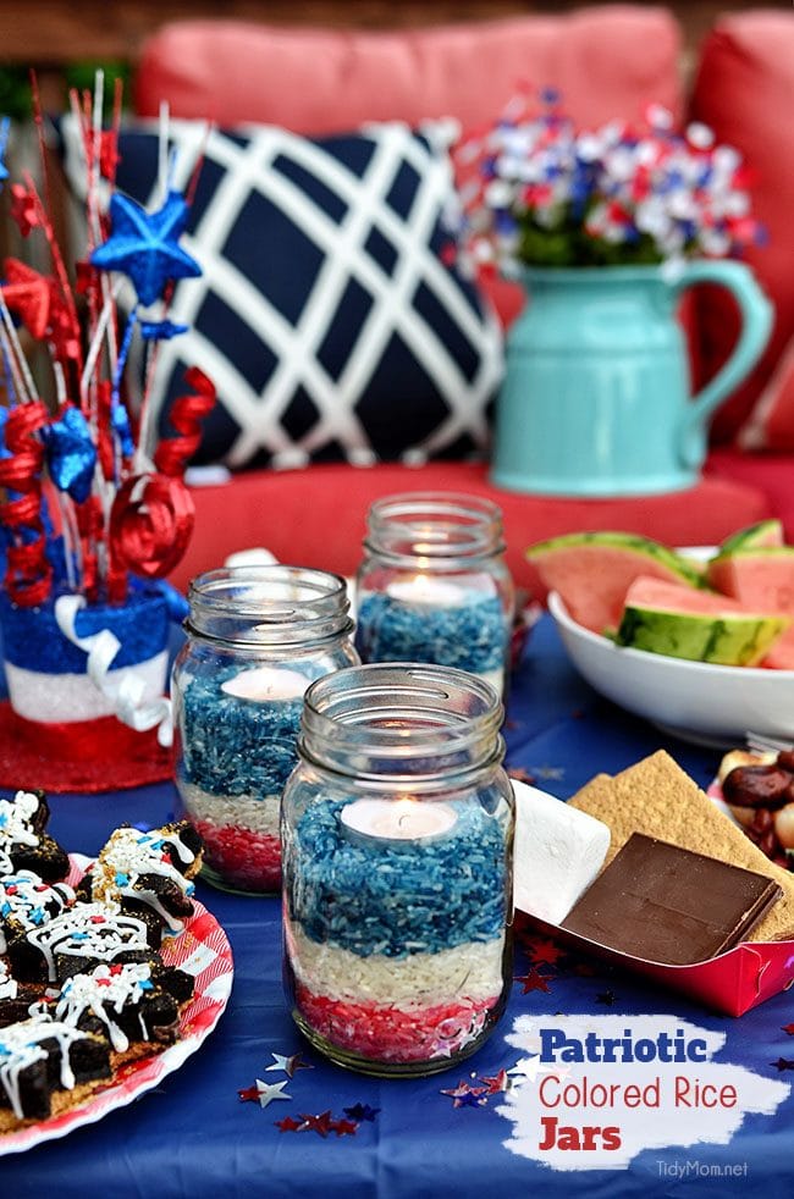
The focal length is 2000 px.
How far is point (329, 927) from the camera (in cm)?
104.6
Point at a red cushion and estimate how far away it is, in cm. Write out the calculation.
Pixel: (347, 497)
Endpoints: (196, 521), (767, 507)
Span in pixels = sqrt((767 - 196)^2 + (521 - 507)^2) = 571 px
True span: about 54.2 cm
Depth = focal length * true span / span in pixels = 2000 * 54.2 / 571 = 189.8 cm
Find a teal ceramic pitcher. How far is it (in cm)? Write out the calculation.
Pixel: (613, 381)
Endpoints: (496, 484), (745, 266)
Span in pixels = sqrt((745 - 496)^2 + (484 - 266)^2) = 331 px
True span: about 31.4 cm
Depth = focal length * true span / span in pixels = 2000 * 31.4 / 331 = 189.7 cm
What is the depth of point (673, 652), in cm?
130.9
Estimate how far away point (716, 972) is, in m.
1.075
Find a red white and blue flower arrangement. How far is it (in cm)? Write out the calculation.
Pixel: (597, 191)
Endpoints: (463, 186), (749, 195)
Span in pixels = sqrt((749 - 463)^2 + (195 - 186)^2) = 286 px
True span: about 25.9 cm
Depth = focal length * true span / span in pixels = 2000 * 25.9 / 286 = 181.1 cm
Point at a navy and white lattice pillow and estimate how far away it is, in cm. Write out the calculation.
Pixel: (321, 297)
Endpoints: (178, 121), (450, 454)
Span in pixels = sqrt((450 - 178)^2 + (454 - 121)^2) = 430 px
True span: about 42.7 cm
Depth = focal length * true span / span in pixels = 2000 * 42.7 / 430 = 198.6 cm
